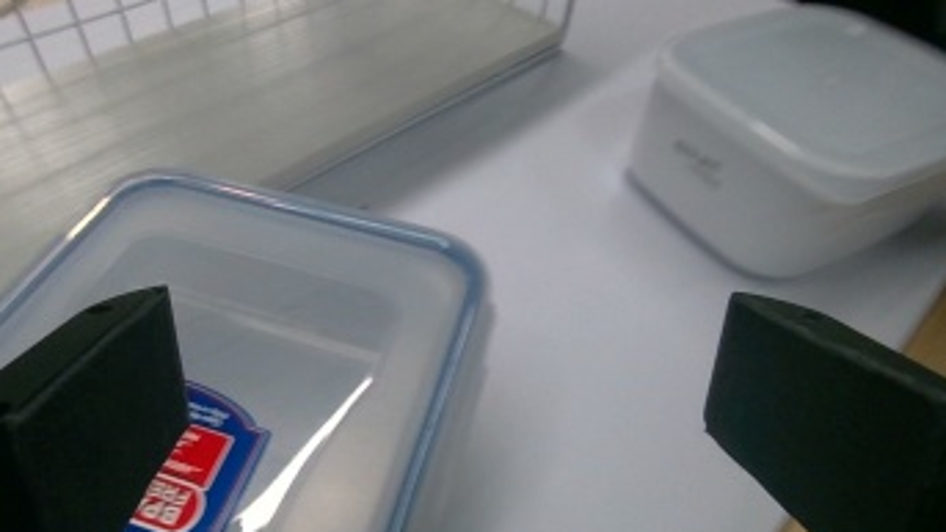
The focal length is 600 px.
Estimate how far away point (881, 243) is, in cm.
29.0
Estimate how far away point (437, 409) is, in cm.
14.5
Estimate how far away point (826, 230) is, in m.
0.245
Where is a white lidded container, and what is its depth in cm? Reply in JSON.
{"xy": [803, 130], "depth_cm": 23.3}
